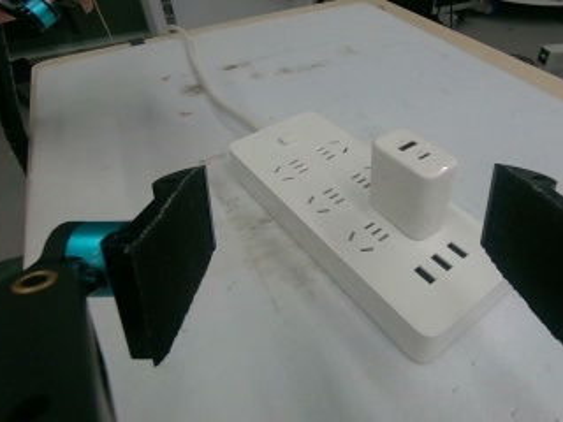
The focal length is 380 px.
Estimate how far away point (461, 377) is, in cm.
20.0
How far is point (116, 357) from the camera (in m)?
0.215
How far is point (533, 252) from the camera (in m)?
0.092
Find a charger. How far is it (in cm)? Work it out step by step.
Location: (412, 183)
Endpoints: (399, 229), (418, 136)
Apparent size = sqrt((418 - 399)^2 + (229 - 136)^2) = 95 px
Actual size: about 5.6 cm
Distance from the camera = focal length * actual size / apparent size = 380 * 5.6 / 95 = 22.4 cm
